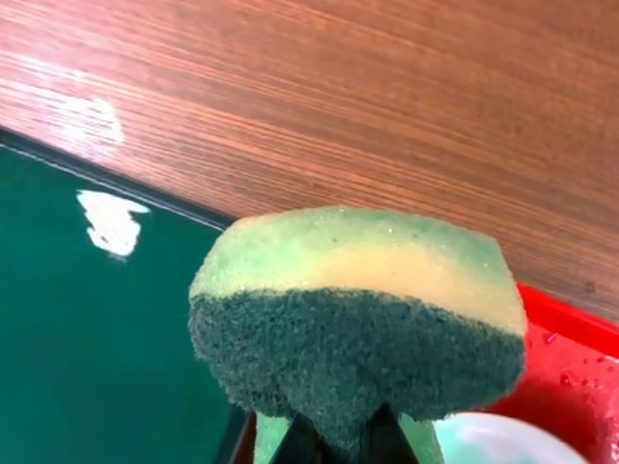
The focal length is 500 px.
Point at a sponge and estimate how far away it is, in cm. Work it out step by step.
Pixel: (354, 321)
Opposite edges: (219, 382), (522, 338)
Apparent span = √((522 - 219)² + (382 - 338)²) = 306 px
Actual span ≈ 5.3 cm
Depth = focal length × actual span / apparent span = 500 × 5.3 / 306 = 8.7 cm
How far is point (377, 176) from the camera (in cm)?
27.3
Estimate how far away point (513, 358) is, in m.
0.089
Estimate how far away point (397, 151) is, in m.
0.274
